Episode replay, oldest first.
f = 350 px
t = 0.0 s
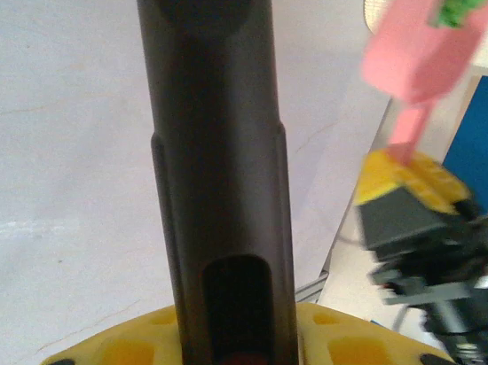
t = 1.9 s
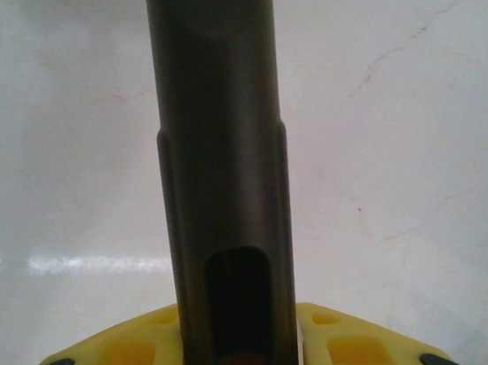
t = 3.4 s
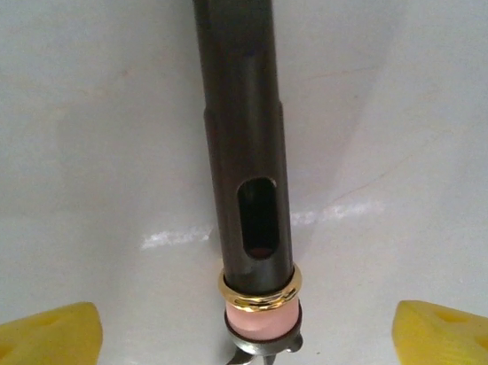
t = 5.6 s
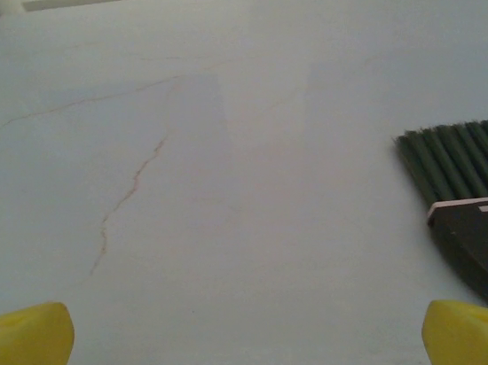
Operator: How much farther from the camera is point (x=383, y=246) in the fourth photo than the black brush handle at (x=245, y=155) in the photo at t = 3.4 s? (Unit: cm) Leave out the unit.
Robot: 6.5
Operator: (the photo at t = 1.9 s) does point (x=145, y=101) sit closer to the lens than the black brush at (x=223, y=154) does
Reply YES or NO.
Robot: NO
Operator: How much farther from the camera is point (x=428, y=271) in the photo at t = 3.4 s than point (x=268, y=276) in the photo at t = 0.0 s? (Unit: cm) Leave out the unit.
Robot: 9.4
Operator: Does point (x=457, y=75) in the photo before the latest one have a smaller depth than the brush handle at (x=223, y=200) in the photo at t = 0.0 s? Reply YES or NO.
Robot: NO
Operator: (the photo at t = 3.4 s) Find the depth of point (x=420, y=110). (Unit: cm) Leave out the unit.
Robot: 12.8
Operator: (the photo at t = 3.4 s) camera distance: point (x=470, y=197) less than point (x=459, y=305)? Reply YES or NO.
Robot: YES
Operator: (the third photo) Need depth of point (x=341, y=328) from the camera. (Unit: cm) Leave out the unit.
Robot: 16.4
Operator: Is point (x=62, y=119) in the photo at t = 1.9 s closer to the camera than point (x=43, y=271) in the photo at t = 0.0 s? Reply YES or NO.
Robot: YES
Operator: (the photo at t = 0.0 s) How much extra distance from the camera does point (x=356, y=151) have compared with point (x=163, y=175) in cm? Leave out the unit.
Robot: 58.6
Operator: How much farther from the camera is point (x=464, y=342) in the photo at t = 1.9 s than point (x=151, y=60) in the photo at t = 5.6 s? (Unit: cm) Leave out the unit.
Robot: 16.0
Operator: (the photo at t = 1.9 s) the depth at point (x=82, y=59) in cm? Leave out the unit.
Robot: 18.6
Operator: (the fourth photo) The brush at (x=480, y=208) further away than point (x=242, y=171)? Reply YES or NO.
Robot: NO
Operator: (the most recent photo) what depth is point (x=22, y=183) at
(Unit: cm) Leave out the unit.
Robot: 21.1
